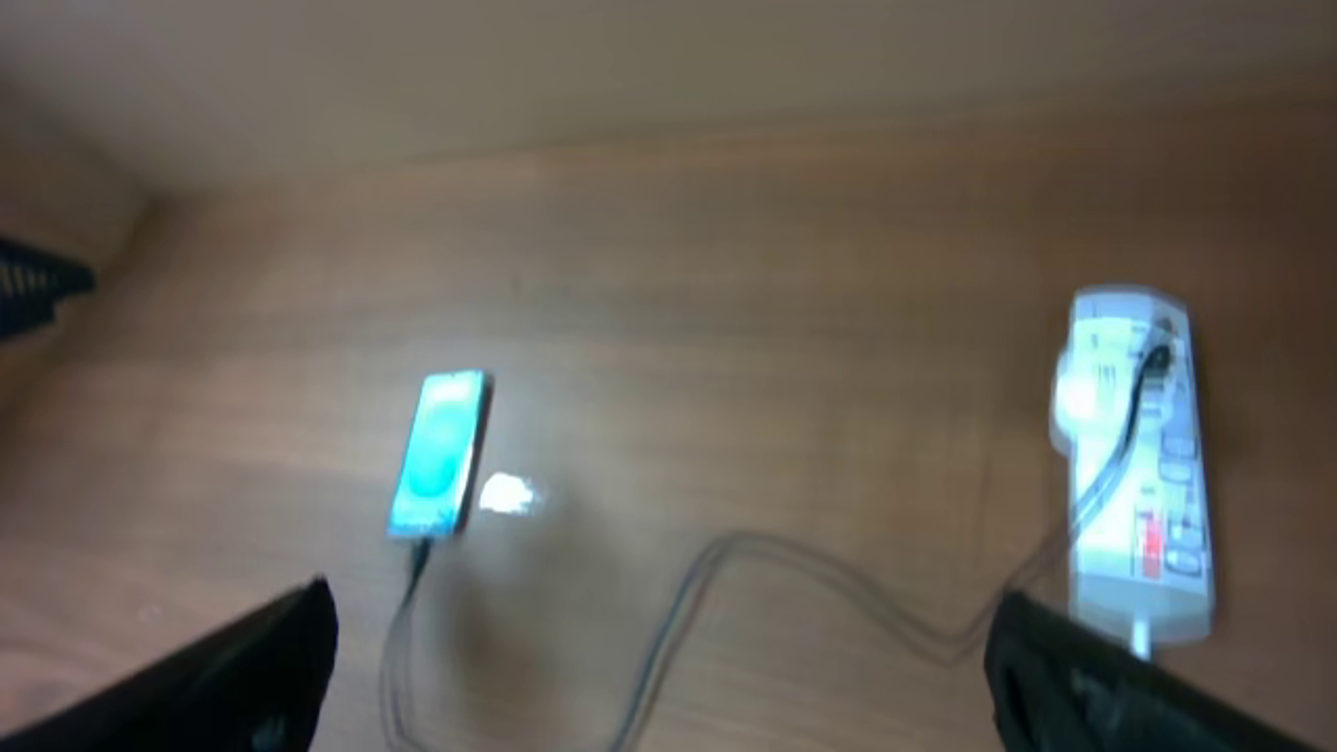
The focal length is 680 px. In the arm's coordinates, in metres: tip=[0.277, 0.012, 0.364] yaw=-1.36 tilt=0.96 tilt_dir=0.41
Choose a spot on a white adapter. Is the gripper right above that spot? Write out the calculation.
White adapter: at (1143, 598)
Spot straight below the gripper: (830, 717)
Gap right in the picture ≈ 0.178 m
Gap up in the picture ≈ 0.057 m
Picture right, in the arm's axes = (cos(yaw), sin(yaw)) = (cos(-1.36), sin(-1.36)) = (0.209, -0.978)
Picture up, in the arm's axes = (-sin(yaw), cos(yaw)) = (0.978, 0.209)
Move = gap right × picture right + gap up × picture up = 0.178 × (0.209, -0.978) + 0.057 × (0.978, 0.209) = (0.093, -0.162) m
New position = tip + move = (0.277, 0.012) + (0.093, -0.162) = (0.370, -0.150) m
Distance to move = √(0.093² + (-0.162)²) = 0.187 m
Lined up (within 0.02 m)? 0.187 ≥ 0.02, so no
